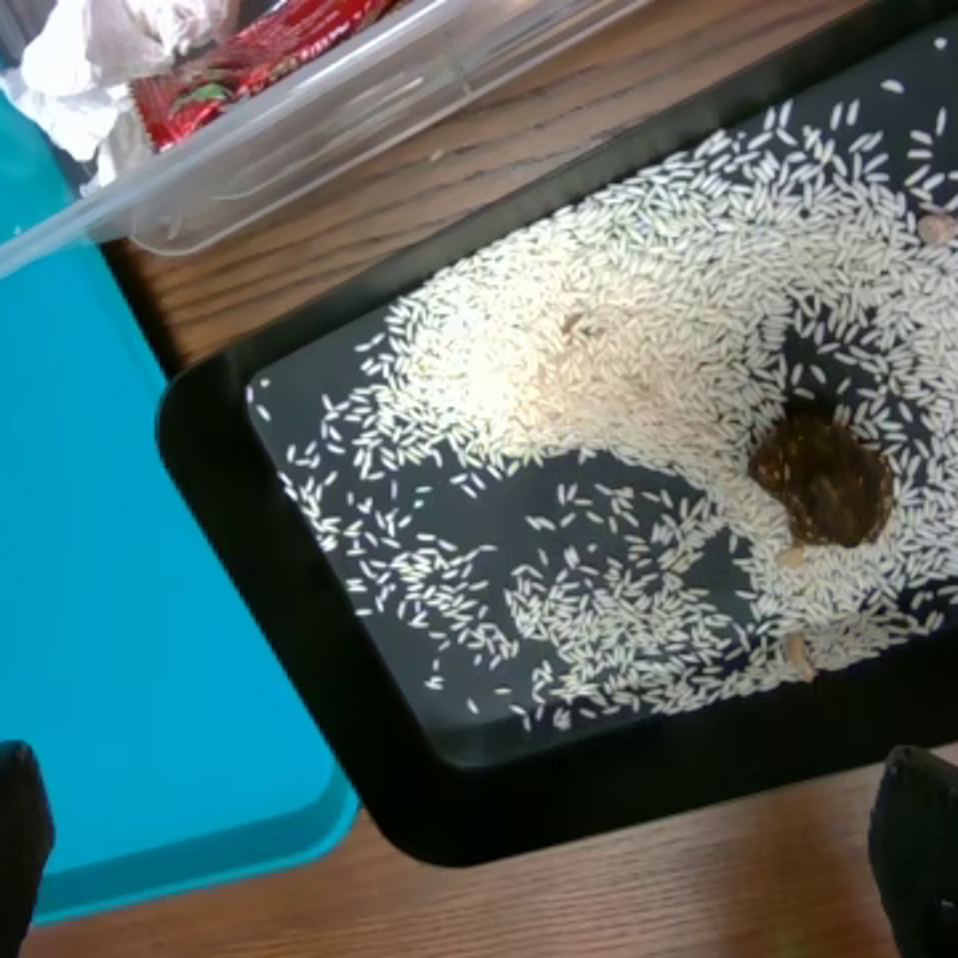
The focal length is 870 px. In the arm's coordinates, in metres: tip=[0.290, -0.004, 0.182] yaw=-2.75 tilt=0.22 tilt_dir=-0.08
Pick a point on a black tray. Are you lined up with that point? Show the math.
Black tray: pixel (472, 802)
Going straight down, the gripper lands at: (575, 399)
Error right in the image ~ -0.030 m
Error up in the image ~ -0.149 m
Image right, in the arm's axes = (cos(yaw), sin(yaw)) = (cos(-2.75), sin(-2.75)) = (-0.924, -0.382)
Image up, in the arm's axes = (-sin(yaw), cos(yaw)) = (0.382, -0.924)
Move = error right * image right + error up * image up = -0.030 * (-0.924, -0.382) + (-0.149) * (0.382, -0.924) = (-0.029, 0.149) m
Goal = tip + move = (0.290, -0.004) + (-0.029, 0.149) = (0.261, 0.145) m
Distance to move = sqrt((-0.029)**2 + 0.149**2) = 0.152 m
Lined up (within 0.02 m)? 0.152 >= 0.02, so no
